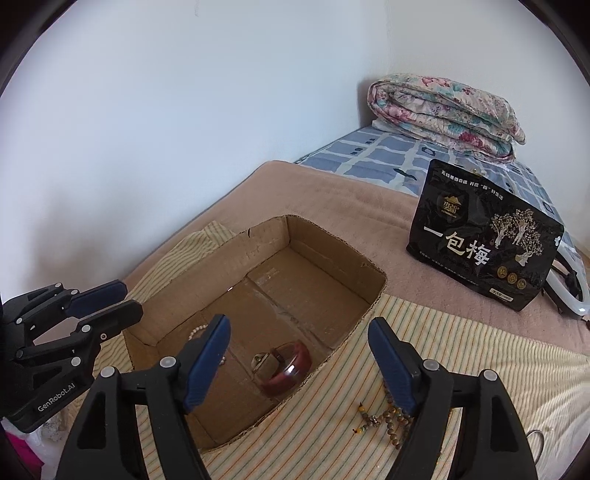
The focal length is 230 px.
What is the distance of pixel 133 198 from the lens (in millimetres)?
316

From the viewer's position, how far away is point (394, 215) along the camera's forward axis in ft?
1.30

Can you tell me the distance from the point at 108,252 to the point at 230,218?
24.9 centimetres

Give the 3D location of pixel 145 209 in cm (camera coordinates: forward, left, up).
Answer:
(34.6, 27.8, 8.7)

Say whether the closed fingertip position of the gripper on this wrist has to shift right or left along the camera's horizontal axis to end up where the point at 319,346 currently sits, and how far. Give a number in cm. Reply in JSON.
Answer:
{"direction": "right", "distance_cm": 2.4}

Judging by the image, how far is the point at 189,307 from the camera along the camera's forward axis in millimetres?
259

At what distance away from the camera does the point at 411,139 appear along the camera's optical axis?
2.593 feet

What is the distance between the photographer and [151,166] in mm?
322

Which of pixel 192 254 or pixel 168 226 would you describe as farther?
pixel 168 226

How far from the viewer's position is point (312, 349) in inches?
9.00

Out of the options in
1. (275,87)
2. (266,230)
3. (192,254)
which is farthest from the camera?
(275,87)

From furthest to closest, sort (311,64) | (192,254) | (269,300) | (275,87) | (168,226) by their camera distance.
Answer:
(311,64)
(275,87)
(168,226)
(192,254)
(269,300)

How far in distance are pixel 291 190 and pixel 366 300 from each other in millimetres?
301

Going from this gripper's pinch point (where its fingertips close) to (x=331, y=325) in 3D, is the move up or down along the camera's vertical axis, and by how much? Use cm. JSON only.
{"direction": "down", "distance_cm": 4.2}

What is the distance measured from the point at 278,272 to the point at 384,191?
301mm

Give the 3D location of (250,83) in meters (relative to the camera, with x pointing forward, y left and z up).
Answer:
(0.399, 0.105, 0.394)

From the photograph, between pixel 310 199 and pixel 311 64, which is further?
pixel 311 64

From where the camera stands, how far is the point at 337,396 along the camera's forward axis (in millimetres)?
196

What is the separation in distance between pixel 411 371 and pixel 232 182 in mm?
520

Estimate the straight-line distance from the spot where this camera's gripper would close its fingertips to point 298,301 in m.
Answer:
0.15

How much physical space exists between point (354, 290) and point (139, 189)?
1.275 ft

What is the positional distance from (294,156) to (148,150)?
0.45 meters

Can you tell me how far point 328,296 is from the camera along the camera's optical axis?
0.903ft

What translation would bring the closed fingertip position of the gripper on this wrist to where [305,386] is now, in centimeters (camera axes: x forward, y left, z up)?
(7.8, -0.8, -9.7)

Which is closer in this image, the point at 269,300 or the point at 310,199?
the point at 269,300

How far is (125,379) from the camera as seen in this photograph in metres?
0.06

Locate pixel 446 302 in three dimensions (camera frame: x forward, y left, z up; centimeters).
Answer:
(25.7, -20.4, -6.3)
